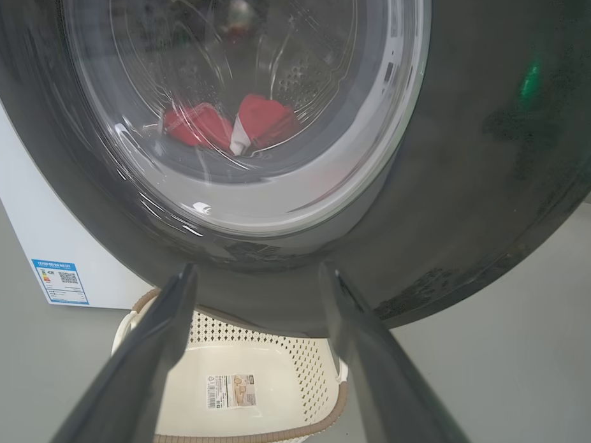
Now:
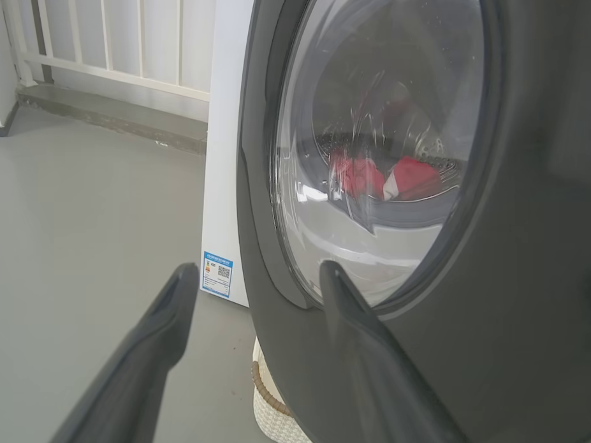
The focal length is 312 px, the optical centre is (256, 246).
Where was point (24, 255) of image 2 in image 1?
out of view
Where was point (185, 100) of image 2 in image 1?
out of view
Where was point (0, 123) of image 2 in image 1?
out of view
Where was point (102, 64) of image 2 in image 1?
out of view
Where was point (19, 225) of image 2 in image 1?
out of view
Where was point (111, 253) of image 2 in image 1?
out of view
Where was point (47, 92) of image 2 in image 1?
out of view
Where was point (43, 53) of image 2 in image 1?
out of view
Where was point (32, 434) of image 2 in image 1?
out of view
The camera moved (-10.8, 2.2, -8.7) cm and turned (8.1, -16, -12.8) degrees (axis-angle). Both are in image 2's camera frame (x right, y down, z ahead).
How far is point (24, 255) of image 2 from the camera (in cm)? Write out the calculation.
Same point in image 1: out of view, so can't triangulate
Estimated depth ≈ 79.4 cm
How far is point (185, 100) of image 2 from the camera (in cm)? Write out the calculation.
Same point in image 1: out of view, so can't triangulate
Estimated depth ≈ 142.0 cm
